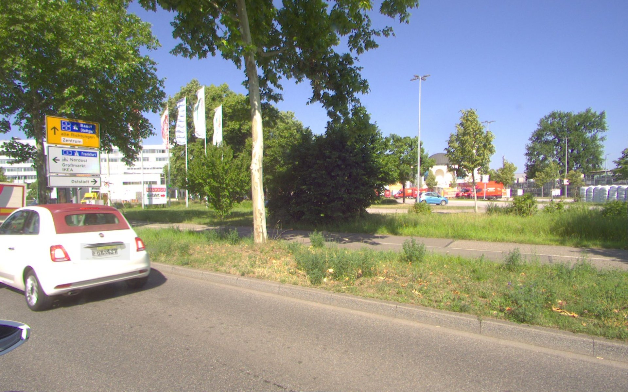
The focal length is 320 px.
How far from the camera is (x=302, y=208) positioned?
15.5 m

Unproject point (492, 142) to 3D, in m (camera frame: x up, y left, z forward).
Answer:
(3.40, -10.61, 19.19)

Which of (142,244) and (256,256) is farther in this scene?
(256,256)

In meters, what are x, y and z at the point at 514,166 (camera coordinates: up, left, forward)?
(4.81, -28.33, 45.55)

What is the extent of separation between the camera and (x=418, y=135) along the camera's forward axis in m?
32.0

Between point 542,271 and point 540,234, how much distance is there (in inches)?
225

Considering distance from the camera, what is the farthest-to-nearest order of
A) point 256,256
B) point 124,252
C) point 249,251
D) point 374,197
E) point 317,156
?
point 374,197, point 317,156, point 249,251, point 256,256, point 124,252

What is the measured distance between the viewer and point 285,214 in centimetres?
1655

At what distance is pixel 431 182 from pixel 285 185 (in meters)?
63.1

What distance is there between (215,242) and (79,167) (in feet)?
29.0

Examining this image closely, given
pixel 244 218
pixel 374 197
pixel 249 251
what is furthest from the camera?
pixel 244 218

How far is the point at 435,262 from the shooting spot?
7270 millimetres

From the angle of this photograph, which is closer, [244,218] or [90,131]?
[90,131]

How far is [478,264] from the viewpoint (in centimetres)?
670

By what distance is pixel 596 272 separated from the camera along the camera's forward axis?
6.07m

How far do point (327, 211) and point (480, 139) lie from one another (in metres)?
10.7

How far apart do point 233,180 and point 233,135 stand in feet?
108

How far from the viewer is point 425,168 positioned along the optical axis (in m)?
34.4

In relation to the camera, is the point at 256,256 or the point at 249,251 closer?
the point at 256,256

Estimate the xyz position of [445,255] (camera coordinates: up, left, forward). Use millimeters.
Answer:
(-1244, -3132, 7674)

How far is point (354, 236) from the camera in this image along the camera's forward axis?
40.2ft

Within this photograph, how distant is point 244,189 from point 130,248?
1643cm

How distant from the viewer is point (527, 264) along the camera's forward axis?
20.6ft
